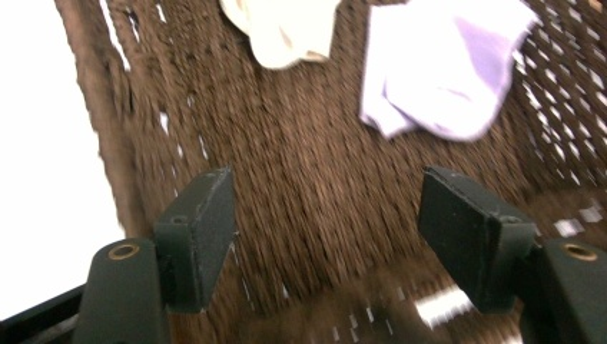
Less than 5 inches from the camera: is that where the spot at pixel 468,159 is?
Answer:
no
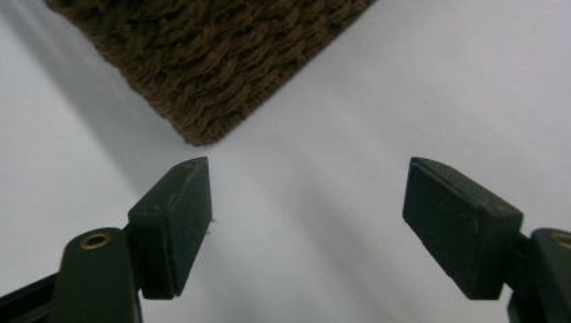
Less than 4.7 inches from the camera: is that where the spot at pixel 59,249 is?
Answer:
no
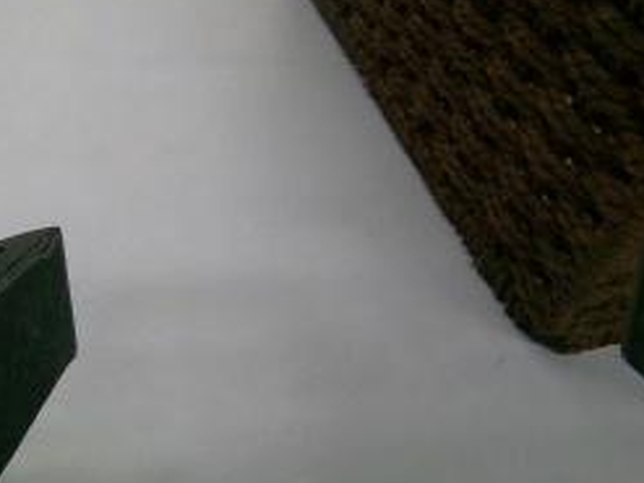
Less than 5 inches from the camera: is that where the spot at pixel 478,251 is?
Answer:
no
